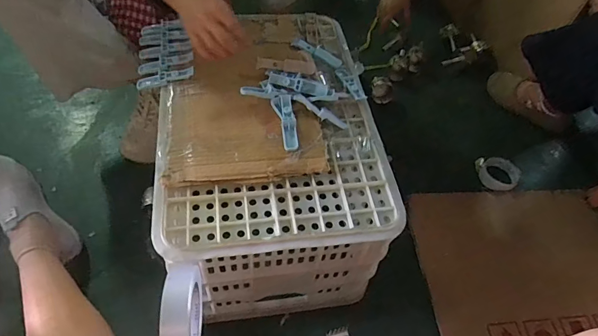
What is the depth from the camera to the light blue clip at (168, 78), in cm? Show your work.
Edges: (136, 86), (194, 69)
Actual size across the view ≈ 10.3 cm
Size in pixels = √((194 − 136)² + (86 − 69)²) = 60 px
Focal length ≈ 390 px
Distance from the camera = focal length × actual size / size in pixels = 390 × 10.3 / 60 = 67.0 cm
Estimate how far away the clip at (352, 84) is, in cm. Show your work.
Edges: (339, 68), (363, 99)
Actual size across the view ≈ 7.1 cm
Size in pixels = √((363 − 339)² + (99 − 68)²) = 39 px
Distance from the camera = focal length × actual size / size in pixels = 390 × 7.1 / 39 = 71.0 cm
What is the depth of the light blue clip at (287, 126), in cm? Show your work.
Edges: (279, 94), (292, 151)
Actual size across the view ≈ 9.1 cm
Size in pixels = √((292 − 279)² + (151 − 94)²) = 58 px
Distance from the camera = focal length × actual size / size in pixels = 390 × 9.1 / 58 = 61.2 cm
